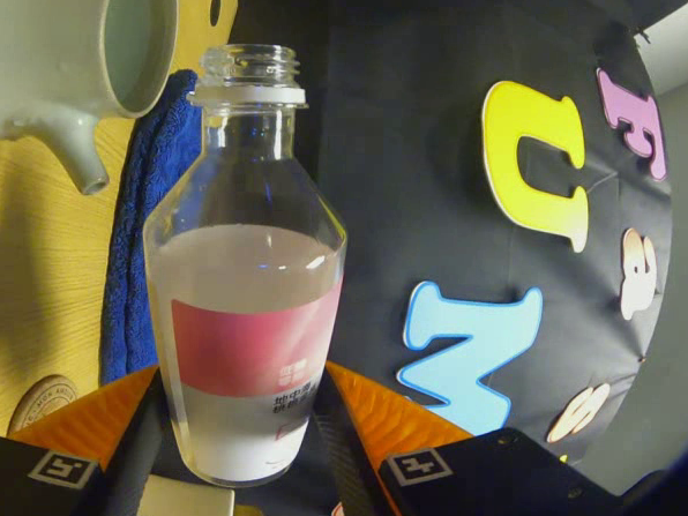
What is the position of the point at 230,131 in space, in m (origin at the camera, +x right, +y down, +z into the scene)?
(-0.028, -0.036, 0.085)

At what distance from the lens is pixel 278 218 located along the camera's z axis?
89 mm

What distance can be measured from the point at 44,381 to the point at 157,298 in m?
0.102

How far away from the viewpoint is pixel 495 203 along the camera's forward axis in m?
0.598

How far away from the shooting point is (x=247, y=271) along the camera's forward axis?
3.29 inches

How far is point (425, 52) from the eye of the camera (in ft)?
1.821

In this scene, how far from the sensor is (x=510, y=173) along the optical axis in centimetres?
59.3

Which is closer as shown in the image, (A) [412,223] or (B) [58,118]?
(B) [58,118]

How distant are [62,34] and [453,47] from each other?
2.315 ft

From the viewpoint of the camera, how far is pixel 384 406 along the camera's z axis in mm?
113

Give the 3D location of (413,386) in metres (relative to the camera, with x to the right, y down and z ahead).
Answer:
(0.124, 0.234, 0.567)

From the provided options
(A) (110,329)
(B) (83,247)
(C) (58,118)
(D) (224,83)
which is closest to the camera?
(C) (58,118)

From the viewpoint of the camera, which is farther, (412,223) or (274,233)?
(412,223)

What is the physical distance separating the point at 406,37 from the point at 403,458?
26.93 inches

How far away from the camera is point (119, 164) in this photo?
180mm

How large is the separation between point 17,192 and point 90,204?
0.061 metres

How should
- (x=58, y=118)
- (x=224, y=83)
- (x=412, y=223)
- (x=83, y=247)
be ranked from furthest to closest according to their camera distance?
(x=412, y=223), (x=83, y=247), (x=224, y=83), (x=58, y=118)

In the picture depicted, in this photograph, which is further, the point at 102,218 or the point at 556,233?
the point at 556,233

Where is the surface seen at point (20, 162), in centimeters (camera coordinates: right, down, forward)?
(-11.1, -3.6, 8.9)

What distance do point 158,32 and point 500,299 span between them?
0.639 m

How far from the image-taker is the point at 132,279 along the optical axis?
0.183 metres

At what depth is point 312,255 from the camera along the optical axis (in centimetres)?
9.2

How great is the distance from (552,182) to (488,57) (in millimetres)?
296
